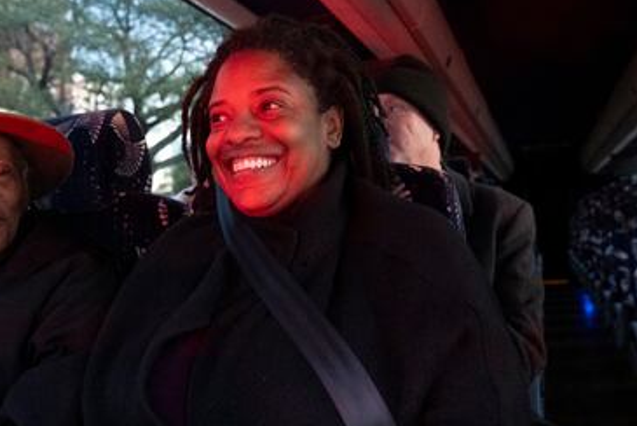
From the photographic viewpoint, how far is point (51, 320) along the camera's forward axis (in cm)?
182

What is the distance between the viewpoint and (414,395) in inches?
54.6

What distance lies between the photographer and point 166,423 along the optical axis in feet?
4.90

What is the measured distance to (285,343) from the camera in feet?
4.77

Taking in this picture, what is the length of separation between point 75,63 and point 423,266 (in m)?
2.15

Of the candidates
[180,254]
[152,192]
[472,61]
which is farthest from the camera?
[472,61]

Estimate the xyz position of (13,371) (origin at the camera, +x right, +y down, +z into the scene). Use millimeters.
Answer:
(-669, 347, 1837)

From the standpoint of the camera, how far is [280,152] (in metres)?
1.64

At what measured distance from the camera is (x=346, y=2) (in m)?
4.07

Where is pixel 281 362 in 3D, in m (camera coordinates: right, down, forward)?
(-0.06, 0.25, 1.44)

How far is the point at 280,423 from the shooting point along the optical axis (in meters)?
1.40

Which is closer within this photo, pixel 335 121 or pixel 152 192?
pixel 335 121

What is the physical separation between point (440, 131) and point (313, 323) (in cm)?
120

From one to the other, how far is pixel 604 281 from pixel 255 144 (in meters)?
8.34

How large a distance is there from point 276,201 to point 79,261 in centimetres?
59

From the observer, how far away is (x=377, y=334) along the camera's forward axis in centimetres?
145

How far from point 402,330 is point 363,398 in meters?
0.13

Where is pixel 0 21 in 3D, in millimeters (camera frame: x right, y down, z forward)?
(-1094, -660, 2871)

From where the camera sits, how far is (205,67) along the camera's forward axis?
188 centimetres

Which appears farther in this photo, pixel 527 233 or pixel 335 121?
pixel 527 233

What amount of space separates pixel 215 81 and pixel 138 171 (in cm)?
55

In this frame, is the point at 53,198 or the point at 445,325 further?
the point at 53,198

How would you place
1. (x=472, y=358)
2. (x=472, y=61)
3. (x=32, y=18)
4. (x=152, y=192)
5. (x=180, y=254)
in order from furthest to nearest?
1. (x=472, y=61)
2. (x=32, y=18)
3. (x=152, y=192)
4. (x=180, y=254)
5. (x=472, y=358)
